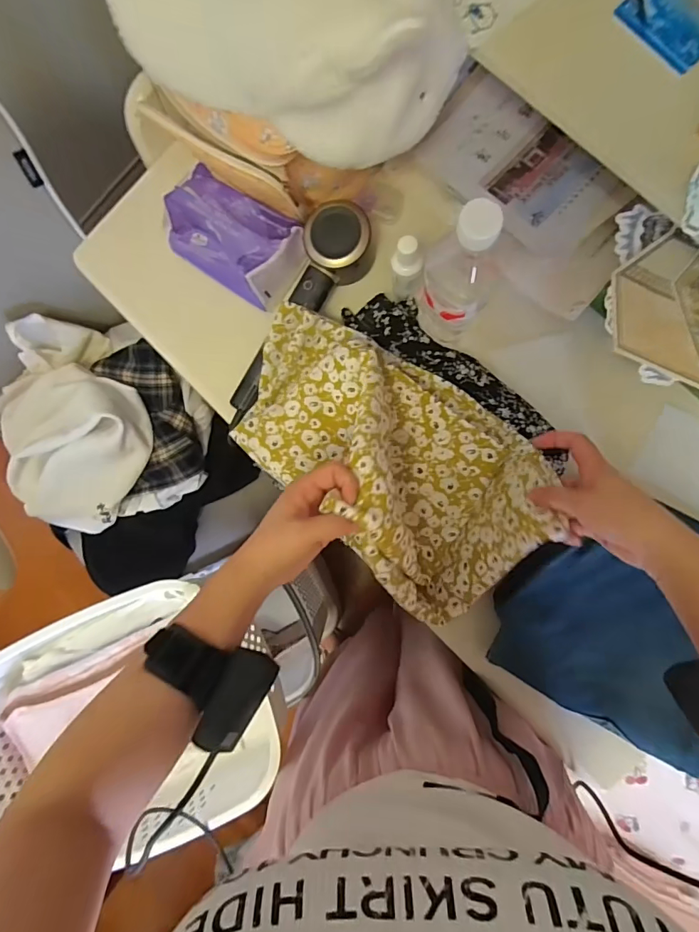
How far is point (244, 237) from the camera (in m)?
0.502
